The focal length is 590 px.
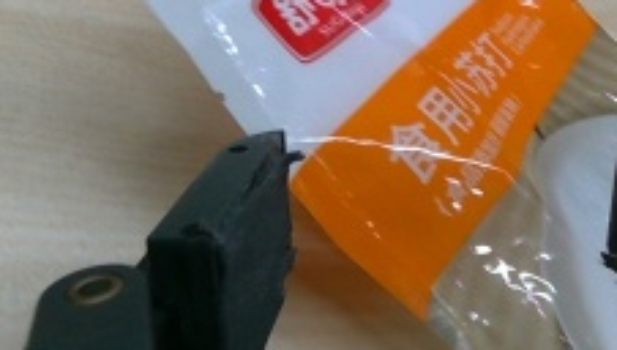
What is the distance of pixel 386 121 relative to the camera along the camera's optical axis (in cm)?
13.4

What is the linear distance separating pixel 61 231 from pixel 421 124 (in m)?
0.077

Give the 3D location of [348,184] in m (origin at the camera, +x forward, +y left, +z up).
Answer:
(0.116, -0.008, -0.002)

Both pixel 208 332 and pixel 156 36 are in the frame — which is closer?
pixel 208 332

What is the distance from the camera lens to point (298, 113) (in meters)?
0.117

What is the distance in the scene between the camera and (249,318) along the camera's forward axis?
0.079 metres

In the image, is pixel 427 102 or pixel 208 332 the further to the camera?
pixel 427 102

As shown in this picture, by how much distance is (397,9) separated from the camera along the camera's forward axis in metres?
0.142

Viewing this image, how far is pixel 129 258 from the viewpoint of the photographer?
124mm

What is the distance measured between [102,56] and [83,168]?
28 millimetres

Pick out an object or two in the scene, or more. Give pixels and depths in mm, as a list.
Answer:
- bag (372, 9): 139 mm

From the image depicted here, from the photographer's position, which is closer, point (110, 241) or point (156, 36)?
point (110, 241)

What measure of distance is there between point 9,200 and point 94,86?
30 mm

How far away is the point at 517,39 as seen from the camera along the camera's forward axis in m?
0.158

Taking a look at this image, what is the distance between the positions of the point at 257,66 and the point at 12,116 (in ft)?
0.164

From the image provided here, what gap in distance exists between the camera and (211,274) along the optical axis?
69 millimetres

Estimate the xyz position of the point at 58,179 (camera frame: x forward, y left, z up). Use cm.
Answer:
(12.5, 4.8, 0.0)

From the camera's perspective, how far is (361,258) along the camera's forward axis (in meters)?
0.122
